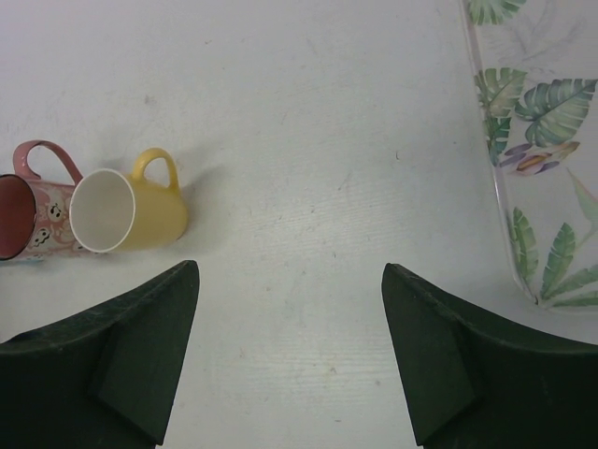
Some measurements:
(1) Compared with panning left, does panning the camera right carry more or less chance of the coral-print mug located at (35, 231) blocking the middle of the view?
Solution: Less
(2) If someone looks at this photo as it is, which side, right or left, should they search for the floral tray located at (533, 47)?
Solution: Right
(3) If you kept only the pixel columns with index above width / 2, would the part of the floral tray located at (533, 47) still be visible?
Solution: Yes
